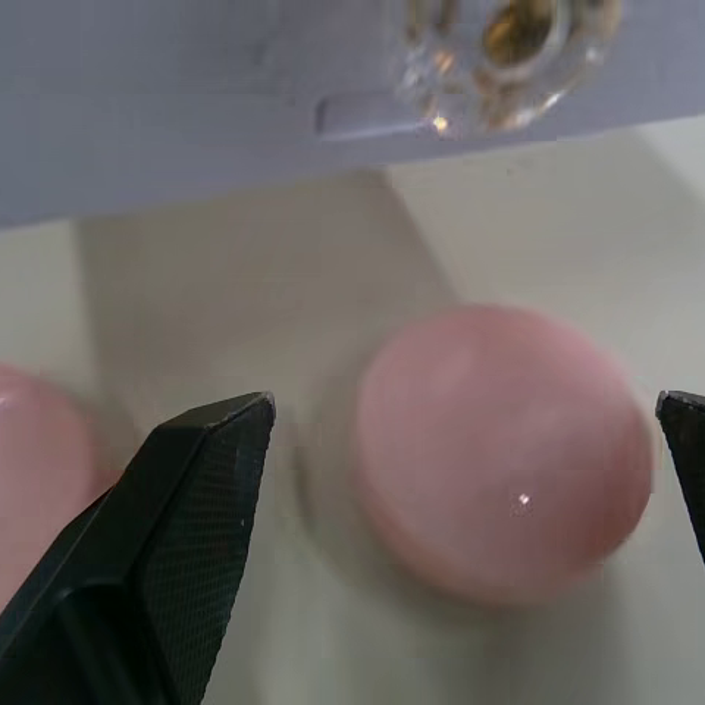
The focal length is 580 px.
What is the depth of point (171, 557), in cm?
6.2
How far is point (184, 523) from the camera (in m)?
0.065
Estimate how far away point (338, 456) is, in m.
0.103
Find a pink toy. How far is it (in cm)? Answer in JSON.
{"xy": [22, 470], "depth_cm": 9.2}
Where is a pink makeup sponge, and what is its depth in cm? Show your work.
Location: (505, 444)
Endpoints: (400, 333), (594, 566)
Apparent span = sqrt((594 - 400)^2 + (566 - 333)^2) = 303 px
Real span: about 5.5 cm
Depth = focal length * real span / apparent span = 580 * 5.5 / 303 = 10.5 cm
